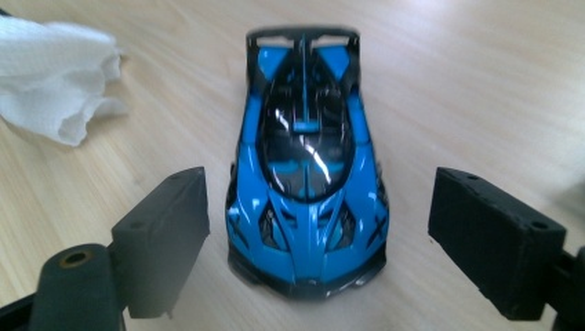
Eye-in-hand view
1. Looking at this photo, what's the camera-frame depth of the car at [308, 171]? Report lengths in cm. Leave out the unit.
12.8
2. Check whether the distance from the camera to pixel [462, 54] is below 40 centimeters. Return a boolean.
True
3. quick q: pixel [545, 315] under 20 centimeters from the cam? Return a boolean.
True
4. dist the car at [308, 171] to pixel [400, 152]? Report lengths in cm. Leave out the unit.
6.6
